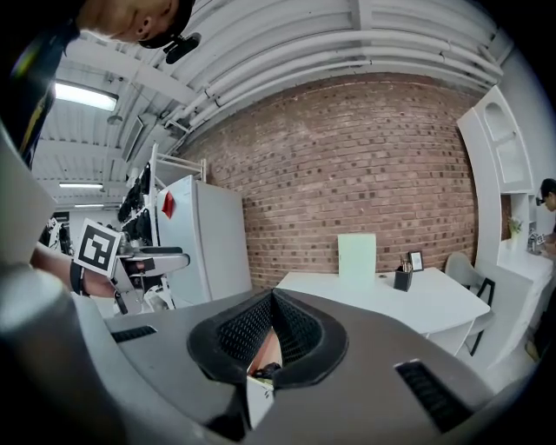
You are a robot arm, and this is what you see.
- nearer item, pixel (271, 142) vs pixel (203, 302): pixel (203, 302)
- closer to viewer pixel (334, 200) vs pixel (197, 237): pixel (197, 237)
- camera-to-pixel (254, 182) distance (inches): 46.7
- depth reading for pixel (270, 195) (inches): 44.7
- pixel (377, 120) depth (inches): 29.1
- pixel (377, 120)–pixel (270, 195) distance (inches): 43.5
